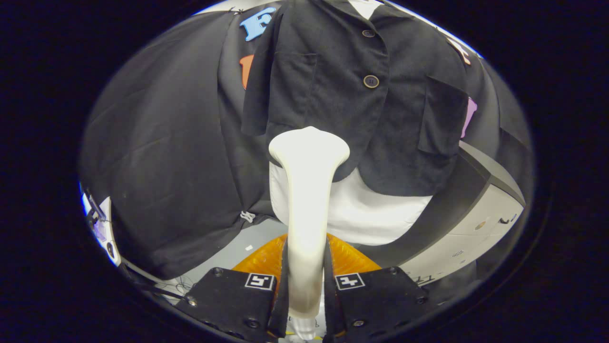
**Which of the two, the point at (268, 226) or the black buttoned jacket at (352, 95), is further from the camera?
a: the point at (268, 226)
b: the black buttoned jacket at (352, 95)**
a

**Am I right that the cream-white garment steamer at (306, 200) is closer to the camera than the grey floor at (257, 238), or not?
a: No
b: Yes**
b

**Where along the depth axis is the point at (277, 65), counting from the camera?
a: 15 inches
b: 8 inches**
b

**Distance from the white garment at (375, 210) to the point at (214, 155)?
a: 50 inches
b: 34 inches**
b

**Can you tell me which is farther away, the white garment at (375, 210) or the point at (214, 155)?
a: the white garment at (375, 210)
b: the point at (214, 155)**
b

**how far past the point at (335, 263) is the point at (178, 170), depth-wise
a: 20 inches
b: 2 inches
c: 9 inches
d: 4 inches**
a

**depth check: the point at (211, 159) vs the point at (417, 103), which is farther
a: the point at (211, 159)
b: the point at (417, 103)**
a

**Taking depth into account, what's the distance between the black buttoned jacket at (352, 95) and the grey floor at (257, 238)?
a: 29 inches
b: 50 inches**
b

